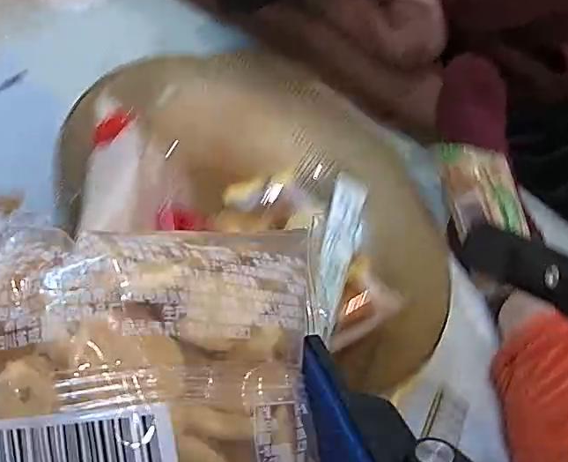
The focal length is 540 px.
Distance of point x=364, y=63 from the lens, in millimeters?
564
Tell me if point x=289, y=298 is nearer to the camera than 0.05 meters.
No
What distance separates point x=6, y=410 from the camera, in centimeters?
9.0
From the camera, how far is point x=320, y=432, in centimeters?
10.7
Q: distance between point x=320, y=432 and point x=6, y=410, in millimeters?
63
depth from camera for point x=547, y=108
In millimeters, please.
613
